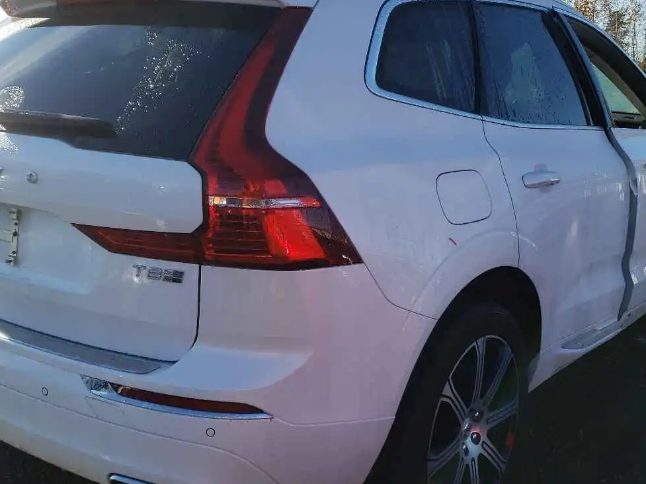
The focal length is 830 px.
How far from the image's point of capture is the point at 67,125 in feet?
7.03

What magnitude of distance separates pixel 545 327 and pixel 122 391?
1665 millimetres

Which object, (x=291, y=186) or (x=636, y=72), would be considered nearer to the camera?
(x=291, y=186)

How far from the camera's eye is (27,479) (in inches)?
122

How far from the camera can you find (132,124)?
6.90 ft

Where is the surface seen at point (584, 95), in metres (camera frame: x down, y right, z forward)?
(-0.62, 1.10, 3.52)

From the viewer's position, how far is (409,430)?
231cm

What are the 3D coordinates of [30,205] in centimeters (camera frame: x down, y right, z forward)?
(-10, -78, 217)

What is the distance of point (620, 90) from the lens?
418cm

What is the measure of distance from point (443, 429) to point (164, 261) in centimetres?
106

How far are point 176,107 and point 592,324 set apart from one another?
6.99 ft

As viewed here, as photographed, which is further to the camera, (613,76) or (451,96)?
(613,76)

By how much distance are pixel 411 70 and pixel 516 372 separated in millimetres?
1094

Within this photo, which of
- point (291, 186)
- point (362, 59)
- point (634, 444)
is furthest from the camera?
point (634, 444)

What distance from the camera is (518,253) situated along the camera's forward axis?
271 centimetres

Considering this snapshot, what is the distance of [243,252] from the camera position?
1.95m

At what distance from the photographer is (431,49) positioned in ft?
8.76

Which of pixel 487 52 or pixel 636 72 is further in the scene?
pixel 636 72

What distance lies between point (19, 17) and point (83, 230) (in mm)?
1151

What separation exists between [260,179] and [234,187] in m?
0.07

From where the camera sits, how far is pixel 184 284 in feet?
6.51

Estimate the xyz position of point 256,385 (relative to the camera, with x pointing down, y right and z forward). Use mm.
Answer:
(343, -160, 1963)

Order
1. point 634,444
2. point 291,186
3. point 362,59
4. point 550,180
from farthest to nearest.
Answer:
point 634,444 → point 550,180 → point 362,59 → point 291,186
